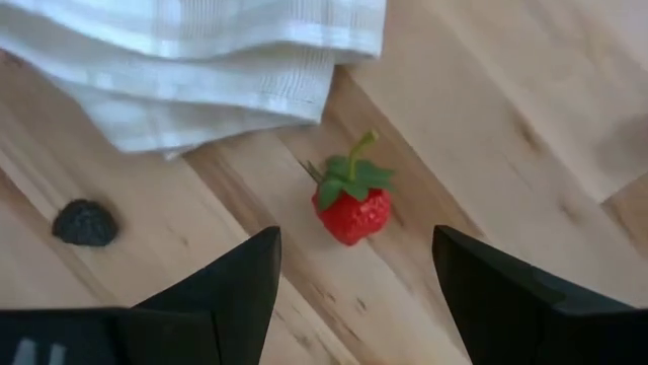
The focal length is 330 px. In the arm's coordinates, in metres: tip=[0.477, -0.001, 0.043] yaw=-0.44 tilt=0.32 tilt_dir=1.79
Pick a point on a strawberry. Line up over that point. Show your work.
Strawberry: at (351, 207)
Spot straight below the gripper: (367, 225)
Error right in the picture ≈ -0.005 m
Error up in the picture ≈ 0.006 m
Picture right, in the arm's axes = (cos(yaw), sin(yaw)) = (cos(-0.44), sin(-0.44)) = (0.905, -0.426)
Picture up, in the arm's axes = (-sin(yaw), cos(yaw)) = (0.426, 0.905)
Move = error right × picture right + error up × picture up = -0.005 × (0.905, -0.426) + 0.006 × (0.426, 0.905) = (-0.002, 0.008) m
Goal = tip + move = (0.477, -0.001) + (-0.002, 0.008) = (0.475, 0.007) m
Length of the move = √((-0.002)² + 0.008²) = 0.008 m
Lined up before moving (within 0.02 m)? 0.008 < 0.02, so yes
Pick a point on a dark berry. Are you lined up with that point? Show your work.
Dark berry: at (85, 223)
Spot straight below the gripper: (367, 225)
Error right in the picture ≈ -0.139 m
Error up in the picture ≈ -0.008 m
Picture right, in the arm's axes = (cos(yaw), sin(yaw)) = (cos(-0.44), sin(-0.44)) = (0.905, -0.426)
Picture up, in the arm's axes = (-sin(yaw), cos(yaw)) = (0.426, 0.905)
Move = error right × picture right + error up × picture up = -0.139 × (0.905, -0.426) + (-0.008) × (0.426, 0.905) = (-0.129, 0.052) m
Goal = tip + move = (0.477, -0.001) + (-0.129, 0.052) = (0.348, 0.051) m
Length of the move = √((-0.129)² + 0.052²) = 0.139 m
Lined up (within 0.02 m)? 0.139 ≥ 0.02, so no
